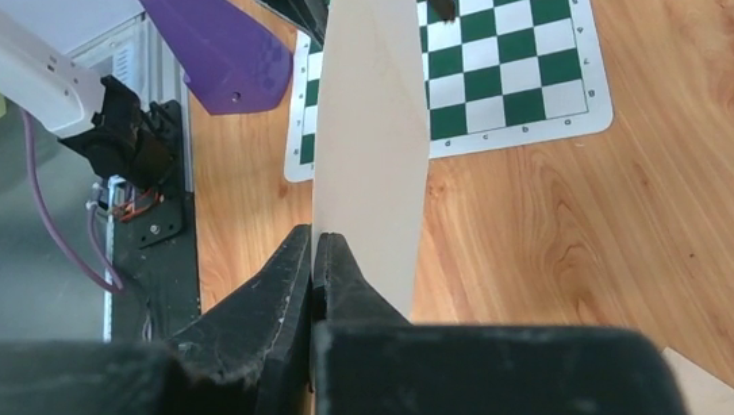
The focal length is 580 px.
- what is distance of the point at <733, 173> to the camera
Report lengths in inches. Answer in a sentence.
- The point at <733, 173> has a depth from the camera of 18.3 inches.
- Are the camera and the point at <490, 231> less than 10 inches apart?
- No
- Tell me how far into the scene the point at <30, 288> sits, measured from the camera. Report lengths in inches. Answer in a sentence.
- In camera coordinates, the point at <30, 288> has a depth of 28.6 inches.
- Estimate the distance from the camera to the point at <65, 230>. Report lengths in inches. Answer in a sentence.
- The distance from the camera to the point at <65, 230> is 29.2 inches.
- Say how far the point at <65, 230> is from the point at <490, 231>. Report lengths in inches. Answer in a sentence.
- The Euclidean distance from the point at <65, 230> to the point at <490, 231> measures 21.6 inches.
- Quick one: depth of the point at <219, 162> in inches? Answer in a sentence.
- In this image, the depth of the point at <219, 162> is roughly 27.0 inches.
